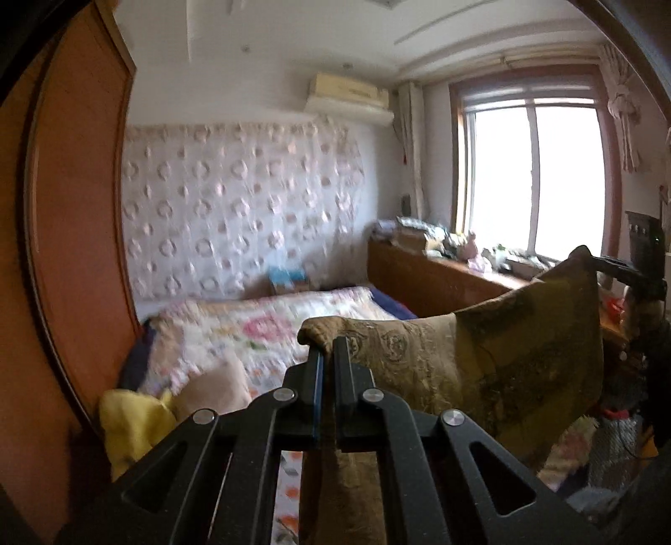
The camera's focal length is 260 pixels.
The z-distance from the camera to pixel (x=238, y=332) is 1.2 metres.
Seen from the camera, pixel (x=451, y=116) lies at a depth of 1.7 metres.
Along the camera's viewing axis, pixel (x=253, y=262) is 2.1 metres out.
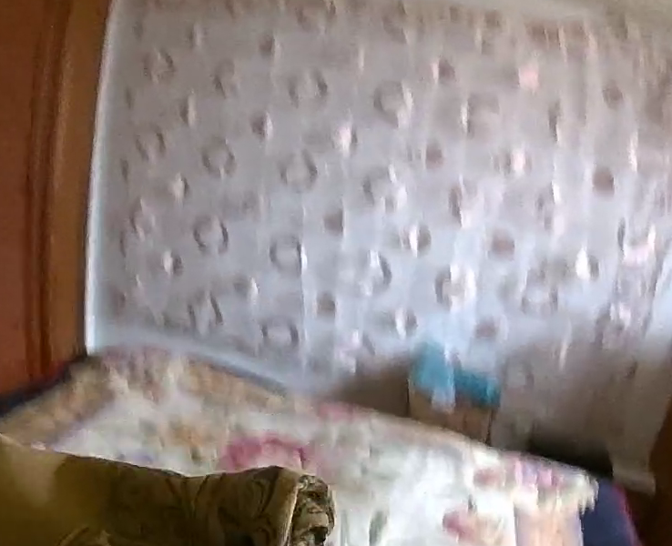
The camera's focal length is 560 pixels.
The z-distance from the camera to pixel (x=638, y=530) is 1.7 metres.
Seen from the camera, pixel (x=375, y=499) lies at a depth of 1.1 metres.
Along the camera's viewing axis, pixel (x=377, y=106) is 2.0 metres out.
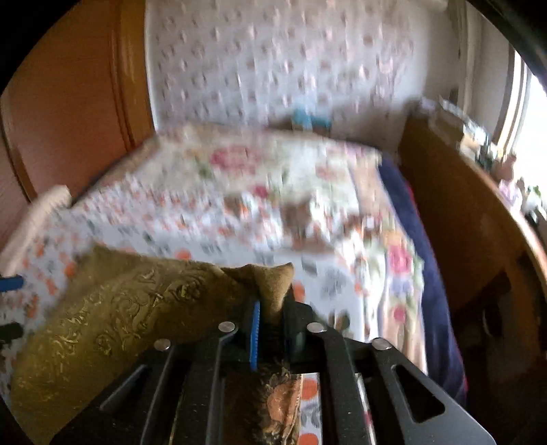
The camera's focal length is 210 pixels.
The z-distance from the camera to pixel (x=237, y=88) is 1.4 metres.
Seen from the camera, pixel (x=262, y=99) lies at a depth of 1.5 metres.
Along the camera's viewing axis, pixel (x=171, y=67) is 1.3 metres out.
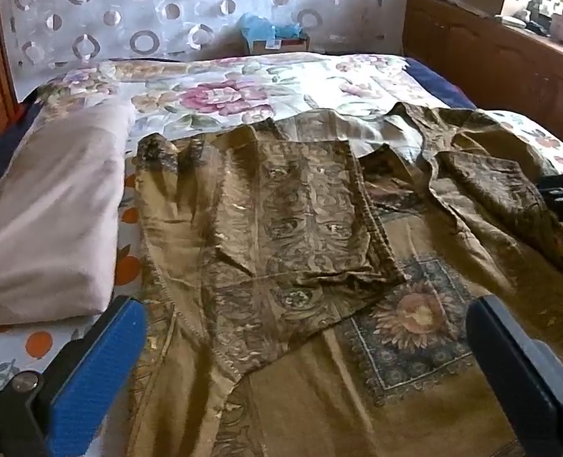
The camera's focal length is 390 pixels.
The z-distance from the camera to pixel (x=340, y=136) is 0.4 metres.
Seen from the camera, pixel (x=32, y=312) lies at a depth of 0.2 metres.
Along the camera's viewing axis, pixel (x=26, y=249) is 0.2 metres out.
